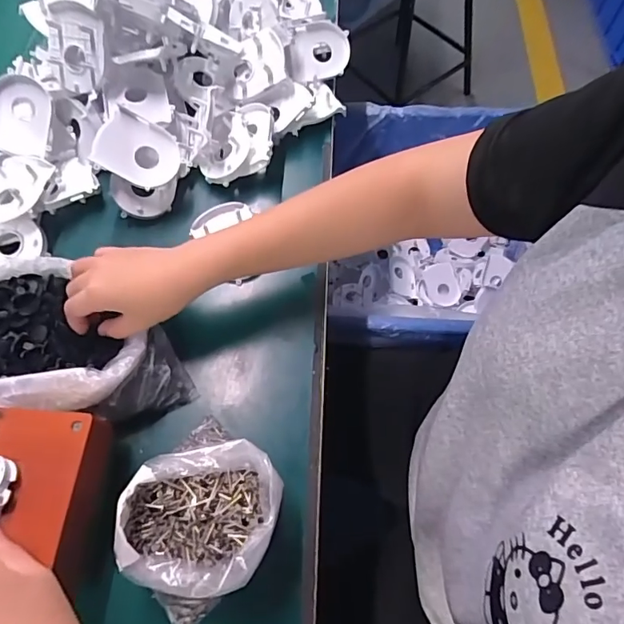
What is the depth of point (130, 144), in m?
0.479
